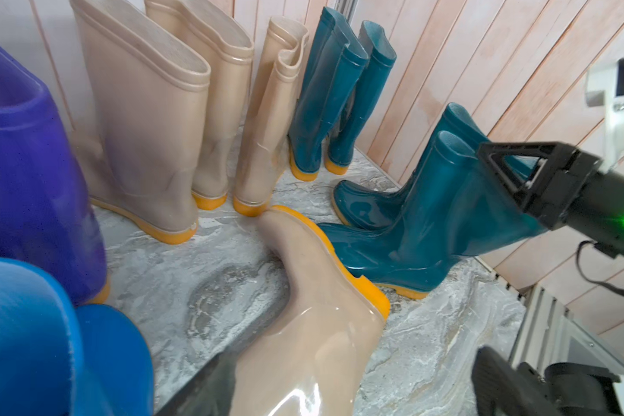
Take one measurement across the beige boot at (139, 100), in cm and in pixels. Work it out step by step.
Actual span: about 25.9 cm
Opposite edges: (137, 10), (144, 231)
Span in the image = sqrt((144 - 137)^2 + (231 - 10)^2) = 221 px
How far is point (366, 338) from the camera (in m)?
0.377
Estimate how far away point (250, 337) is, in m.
0.376
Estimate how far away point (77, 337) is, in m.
0.108
